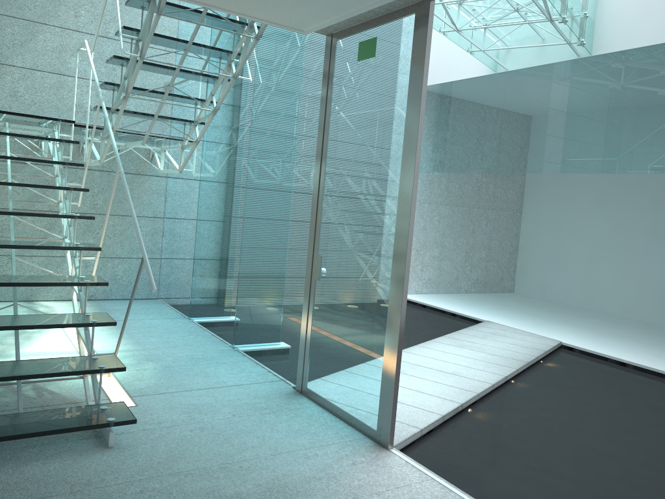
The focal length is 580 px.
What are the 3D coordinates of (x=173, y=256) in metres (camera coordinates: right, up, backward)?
(-1.48, -0.26, -5.36)

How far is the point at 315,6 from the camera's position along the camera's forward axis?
105 inches

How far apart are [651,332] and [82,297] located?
5805 millimetres

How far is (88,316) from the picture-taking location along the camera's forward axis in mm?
2893

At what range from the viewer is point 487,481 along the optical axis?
254cm

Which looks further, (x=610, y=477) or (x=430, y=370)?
(x=430, y=370)

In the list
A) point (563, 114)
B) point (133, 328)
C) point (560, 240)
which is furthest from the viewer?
point (560, 240)

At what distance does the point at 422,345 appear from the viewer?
4.72m

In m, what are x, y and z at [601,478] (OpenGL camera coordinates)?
(1.24, -1.15, -2.66)

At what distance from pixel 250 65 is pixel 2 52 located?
2304mm

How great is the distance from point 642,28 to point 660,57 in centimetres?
32

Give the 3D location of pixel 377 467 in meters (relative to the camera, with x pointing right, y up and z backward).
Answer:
(0.19, -1.01, -2.44)

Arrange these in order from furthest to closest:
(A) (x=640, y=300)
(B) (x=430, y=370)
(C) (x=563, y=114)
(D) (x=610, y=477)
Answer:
(A) (x=640, y=300) > (C) (x=563, y=114) > (B) (x=430, y=370) > (D) (x=610, y=477)

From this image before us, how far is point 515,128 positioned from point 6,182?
4659 mm

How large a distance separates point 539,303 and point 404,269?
5.76 metres

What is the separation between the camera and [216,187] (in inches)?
179

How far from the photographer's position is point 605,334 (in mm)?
5916

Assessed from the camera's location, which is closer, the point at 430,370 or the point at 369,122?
the point at 369,122

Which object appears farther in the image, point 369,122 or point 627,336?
point 627,336

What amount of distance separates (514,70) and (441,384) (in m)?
3.70

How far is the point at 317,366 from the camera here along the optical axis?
318 cm

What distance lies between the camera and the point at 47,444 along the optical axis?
7.85 feet

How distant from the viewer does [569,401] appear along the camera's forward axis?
379 centimetres
